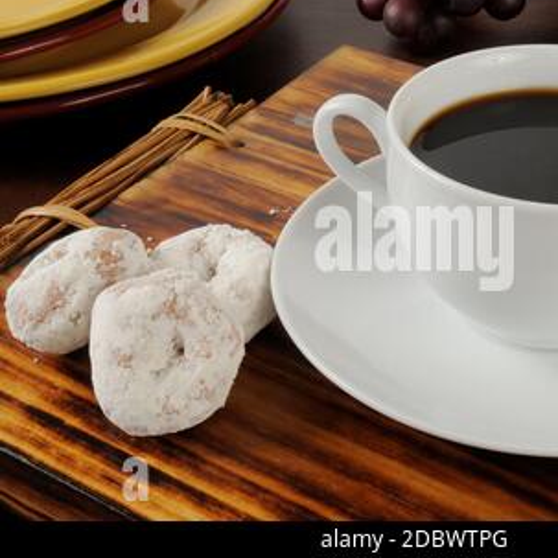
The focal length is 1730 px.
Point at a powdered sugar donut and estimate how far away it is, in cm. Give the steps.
Pixel: (162, 352)
Endpoints: (155, 435), (168, 269)
Size in the image = sqrt((168 - 155)^2 + (435 - 269)^2) = 167 px
Physical size ≈ 4.5 cm
Depth = focal length * physical size / size in the image = 1730 * 4.5 / 167 = 46.6 cm
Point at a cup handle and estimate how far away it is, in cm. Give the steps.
Pixel: (336, 150)
Endpoints: (339, 96), (374, 205)
Size in the image = sqrt((374 - 339)^2 + (205 - 96)^2) = 114 px
Physical size ≈ 3.4 cm
Depth = focal length * physical size / size in the image = 1730 * 3.4 / 114 = 51.6 cm
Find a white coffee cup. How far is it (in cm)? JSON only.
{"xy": [553, 240], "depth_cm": 45.9}
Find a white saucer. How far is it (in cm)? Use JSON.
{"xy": [549, 387], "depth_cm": 47.8}
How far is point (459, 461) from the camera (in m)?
0.471
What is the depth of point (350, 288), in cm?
51.5
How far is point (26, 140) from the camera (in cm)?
66.0
